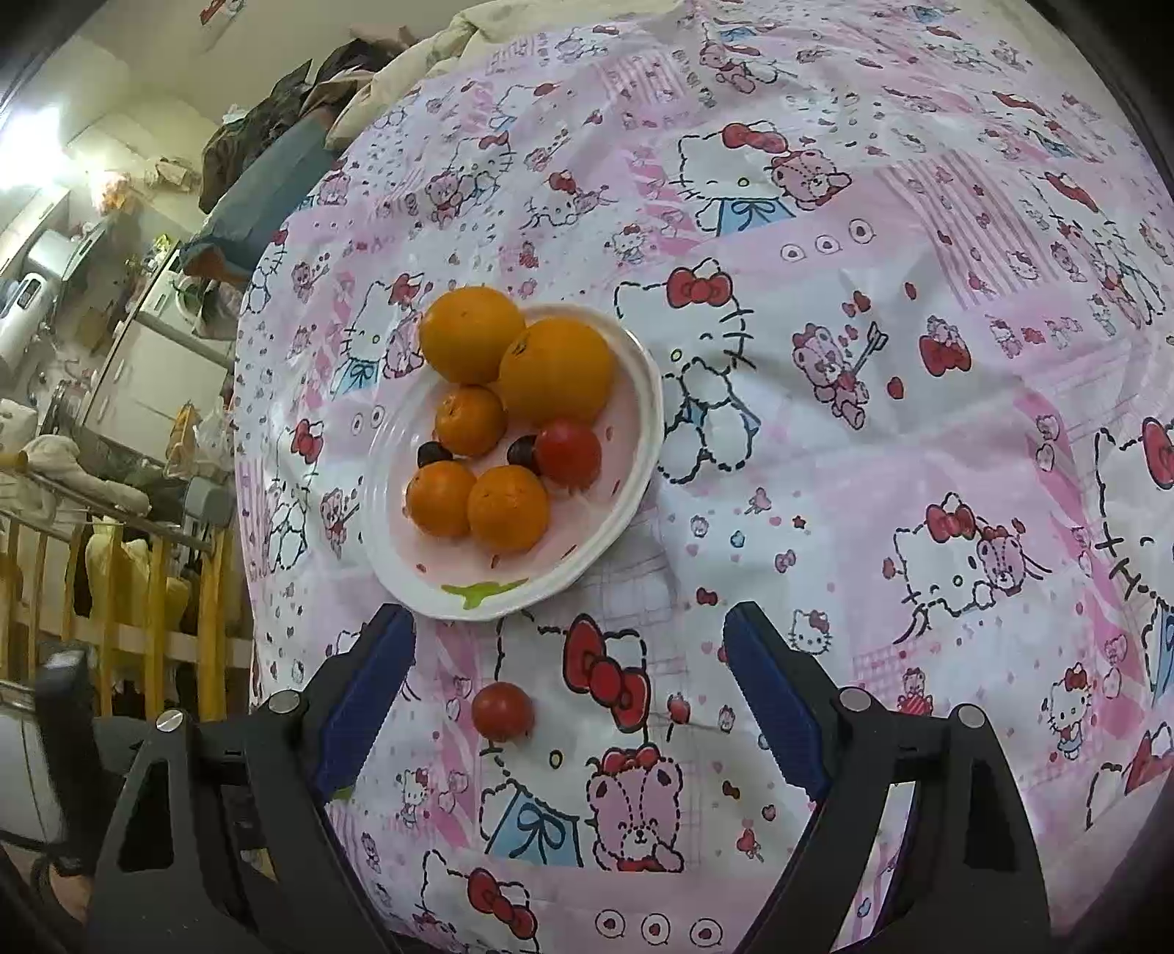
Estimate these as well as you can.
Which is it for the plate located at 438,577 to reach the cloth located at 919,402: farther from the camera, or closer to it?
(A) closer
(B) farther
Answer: (A) closer
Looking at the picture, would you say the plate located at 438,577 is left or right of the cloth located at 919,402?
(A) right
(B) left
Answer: (B) left
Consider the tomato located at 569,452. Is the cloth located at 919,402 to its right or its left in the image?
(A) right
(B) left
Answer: (A) right
